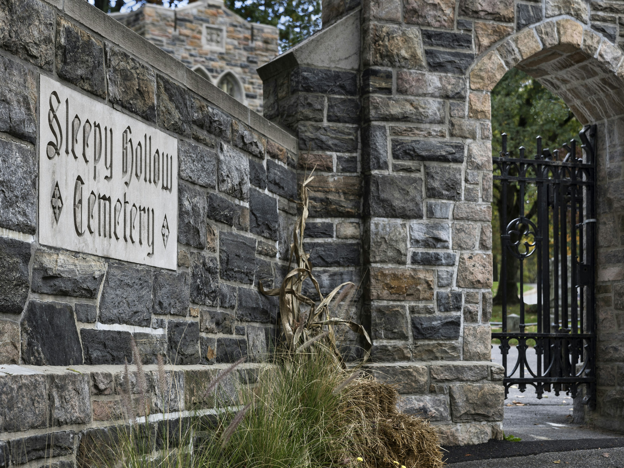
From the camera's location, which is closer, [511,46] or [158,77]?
[158,77]

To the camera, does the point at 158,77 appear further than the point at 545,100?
No

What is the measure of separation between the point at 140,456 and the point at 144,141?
153cm

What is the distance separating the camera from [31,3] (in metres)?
4.90

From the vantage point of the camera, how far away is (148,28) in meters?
31.6

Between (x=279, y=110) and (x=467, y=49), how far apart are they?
1.50m

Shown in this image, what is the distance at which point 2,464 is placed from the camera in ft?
13.8

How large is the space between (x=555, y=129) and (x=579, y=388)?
21303 mm

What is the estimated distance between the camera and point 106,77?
580 centimetres

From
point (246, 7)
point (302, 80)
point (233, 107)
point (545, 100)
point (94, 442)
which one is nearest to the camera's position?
point (94, 442)

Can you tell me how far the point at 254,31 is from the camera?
34.1 meters

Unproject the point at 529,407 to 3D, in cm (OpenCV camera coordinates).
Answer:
(242, 193, 1605)

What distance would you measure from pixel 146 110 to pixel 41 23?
1421mm

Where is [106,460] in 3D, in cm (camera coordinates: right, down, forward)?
(-73, 80, 510)

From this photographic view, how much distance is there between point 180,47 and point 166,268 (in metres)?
26.3

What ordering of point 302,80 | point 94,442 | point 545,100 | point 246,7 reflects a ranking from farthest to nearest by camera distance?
point 246,7 → point 545,100 → point 302,80 → point 94,442

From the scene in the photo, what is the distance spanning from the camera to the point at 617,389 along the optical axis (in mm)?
12202

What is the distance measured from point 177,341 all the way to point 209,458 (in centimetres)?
82

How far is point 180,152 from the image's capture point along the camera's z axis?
7.01 meters

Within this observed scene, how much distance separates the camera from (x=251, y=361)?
8.74 metres

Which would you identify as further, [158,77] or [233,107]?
[233,107]

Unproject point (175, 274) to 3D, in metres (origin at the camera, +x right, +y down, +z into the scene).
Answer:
(-0.65, 0.19, 6.88)

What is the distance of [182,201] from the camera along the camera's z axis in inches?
277
